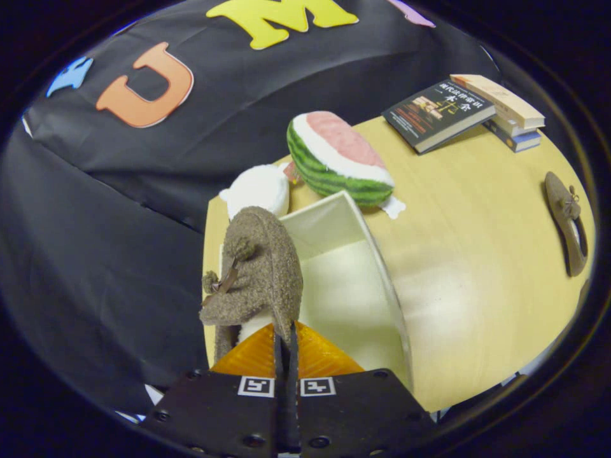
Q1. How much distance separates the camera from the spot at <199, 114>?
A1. 467 millimetres

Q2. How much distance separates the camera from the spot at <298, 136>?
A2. 356 millimetres

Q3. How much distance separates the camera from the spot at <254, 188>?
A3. 403 millimetres

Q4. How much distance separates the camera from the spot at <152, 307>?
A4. 603 millimetres

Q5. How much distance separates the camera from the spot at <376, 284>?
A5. 306 millimetres

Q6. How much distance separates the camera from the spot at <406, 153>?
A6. 397 millimetres

